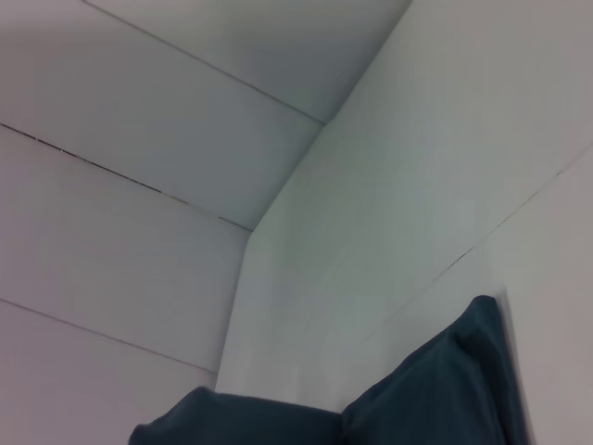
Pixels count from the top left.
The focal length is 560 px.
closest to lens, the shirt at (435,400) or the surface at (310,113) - the shirt at (435,400)
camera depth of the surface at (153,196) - 1302 mm
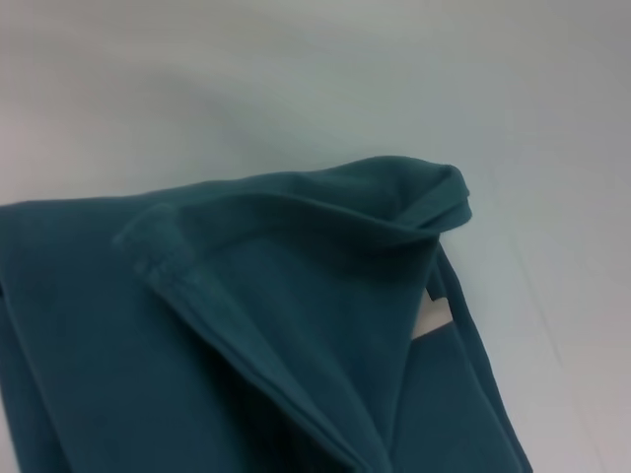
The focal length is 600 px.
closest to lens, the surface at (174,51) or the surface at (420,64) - the surface at (174,51)
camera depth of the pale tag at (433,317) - 295 mm
